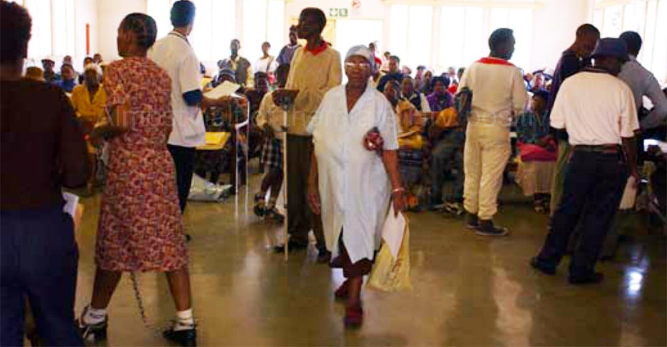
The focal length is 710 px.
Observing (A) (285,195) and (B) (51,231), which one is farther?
(A) (285,195)

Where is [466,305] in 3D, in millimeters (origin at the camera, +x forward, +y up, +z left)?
(3859, -721, -725)

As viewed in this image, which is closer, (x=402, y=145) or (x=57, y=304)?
(x=57, y=304)

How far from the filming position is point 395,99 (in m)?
6.43

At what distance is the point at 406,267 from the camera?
3.47m

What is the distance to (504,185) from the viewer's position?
755 centimetres

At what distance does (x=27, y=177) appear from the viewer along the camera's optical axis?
208cm

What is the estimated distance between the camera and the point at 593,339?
3.44 m

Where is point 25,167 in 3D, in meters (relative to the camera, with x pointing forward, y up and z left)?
(2.07, 0.02, 0.90)

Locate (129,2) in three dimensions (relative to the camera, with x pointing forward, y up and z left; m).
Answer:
(15.56, 3.76, 4.48)

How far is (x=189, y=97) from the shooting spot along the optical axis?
3.86 meters

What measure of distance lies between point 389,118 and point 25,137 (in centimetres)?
178

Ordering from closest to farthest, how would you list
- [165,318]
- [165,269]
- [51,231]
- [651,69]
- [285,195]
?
1. [51,231]
2. [165,269]
3. [165,318]
4. [285,195]
5. [651,69]

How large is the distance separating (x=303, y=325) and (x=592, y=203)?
1.93 metres

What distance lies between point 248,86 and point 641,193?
614 centimetres

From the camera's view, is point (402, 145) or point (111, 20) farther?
point (111, 20)

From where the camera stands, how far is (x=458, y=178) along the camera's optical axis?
21.0 ft

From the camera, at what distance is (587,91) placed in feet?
13.4

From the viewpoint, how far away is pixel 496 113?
5.22 meters

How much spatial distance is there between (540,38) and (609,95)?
589 inches

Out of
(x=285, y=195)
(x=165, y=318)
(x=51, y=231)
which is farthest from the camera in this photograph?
(x=285, y=195)

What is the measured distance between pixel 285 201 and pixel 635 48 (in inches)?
107

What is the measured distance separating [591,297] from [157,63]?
9.13ft
